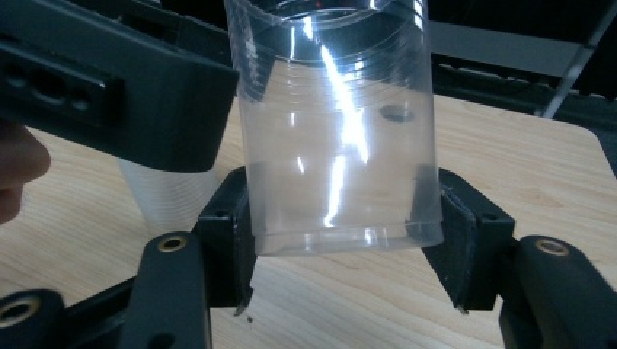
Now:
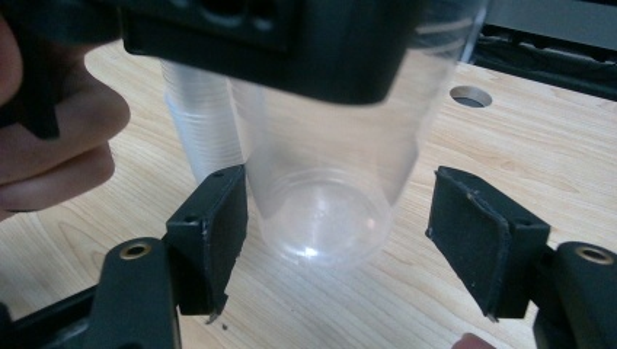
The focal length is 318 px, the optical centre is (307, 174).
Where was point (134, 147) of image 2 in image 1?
[69, 186]
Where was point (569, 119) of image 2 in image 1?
[478, 128]
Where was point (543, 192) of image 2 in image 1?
hidden
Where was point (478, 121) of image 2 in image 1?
[405, 134]
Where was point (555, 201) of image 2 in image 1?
hidden
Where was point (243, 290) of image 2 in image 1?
hidden
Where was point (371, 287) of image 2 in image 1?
[323, 294]
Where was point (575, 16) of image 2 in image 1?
[478, 41]
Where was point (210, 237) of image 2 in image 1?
on the gripper
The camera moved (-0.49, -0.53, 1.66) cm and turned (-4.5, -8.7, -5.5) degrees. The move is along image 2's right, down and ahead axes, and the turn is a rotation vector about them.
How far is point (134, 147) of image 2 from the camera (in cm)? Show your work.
Same point in image 1: (69, 186)
Lens distortion: small
Without the rotation = (69, 186) rotated by (4.5, 8.7, 5.5) degrees = (138, 142)
Shift in y = 142 − 147 = -5 px, too small to triangulate
Estimated depth ≈ 32.8 cm
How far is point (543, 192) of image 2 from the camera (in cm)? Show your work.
Same point in image 1: hidden, so can't triangulate
Estimated depth ≈ 28.4 cm
